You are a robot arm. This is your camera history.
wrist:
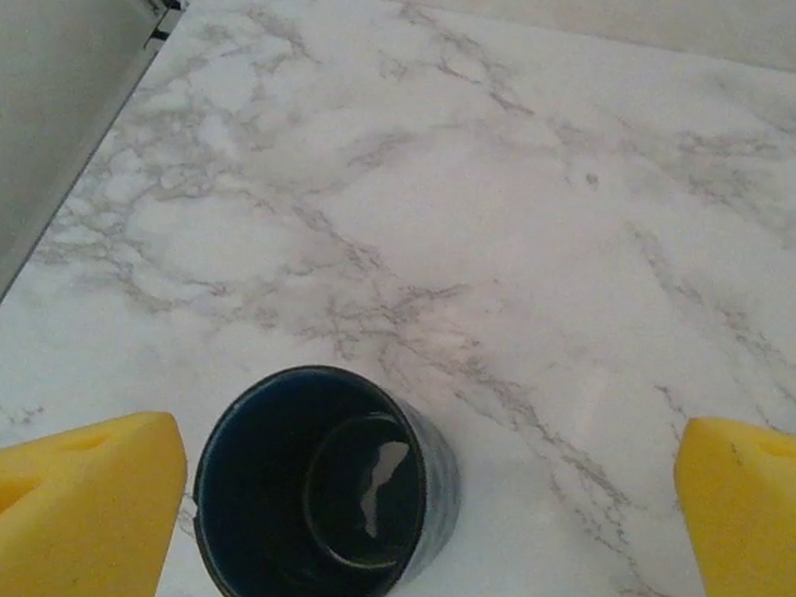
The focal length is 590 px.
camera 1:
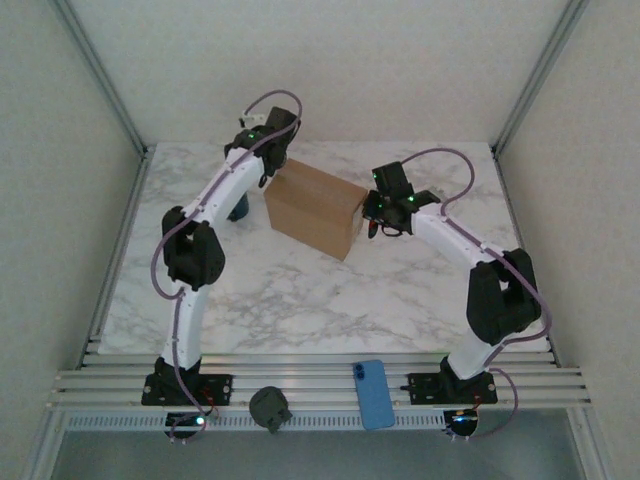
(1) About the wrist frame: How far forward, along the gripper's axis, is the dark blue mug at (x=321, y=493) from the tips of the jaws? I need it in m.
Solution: 0.124 m
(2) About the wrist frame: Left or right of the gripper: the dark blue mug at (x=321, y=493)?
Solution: left
